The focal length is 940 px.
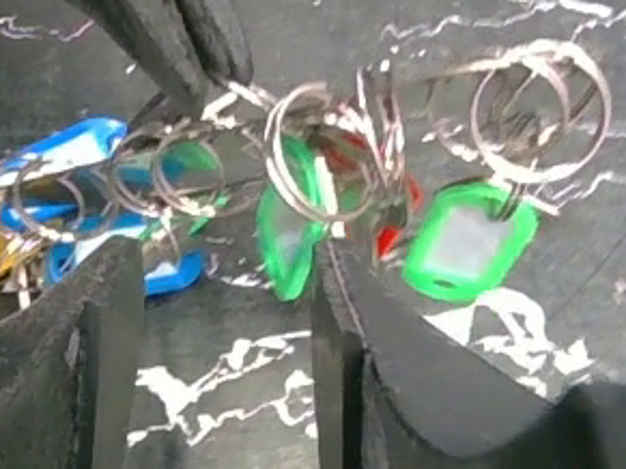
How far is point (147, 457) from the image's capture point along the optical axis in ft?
0.79

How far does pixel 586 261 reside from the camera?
285 mm

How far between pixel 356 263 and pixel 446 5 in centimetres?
20.1

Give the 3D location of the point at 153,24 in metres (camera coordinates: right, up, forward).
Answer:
(-0.026, 0.034, 0.147)

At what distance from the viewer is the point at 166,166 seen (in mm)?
181

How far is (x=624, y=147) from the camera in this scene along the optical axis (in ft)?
0.99

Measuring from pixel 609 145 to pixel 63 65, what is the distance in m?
0.17

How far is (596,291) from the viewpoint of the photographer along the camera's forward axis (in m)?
0.28

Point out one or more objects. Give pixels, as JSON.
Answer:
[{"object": "keys", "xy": [67, 211]}]

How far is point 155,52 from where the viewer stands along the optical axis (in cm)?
15.2

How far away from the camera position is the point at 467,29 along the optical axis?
309 mm

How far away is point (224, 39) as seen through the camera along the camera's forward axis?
15.1cm

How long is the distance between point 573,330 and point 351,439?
192 mm

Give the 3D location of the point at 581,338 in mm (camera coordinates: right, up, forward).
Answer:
(77, -29, 276)
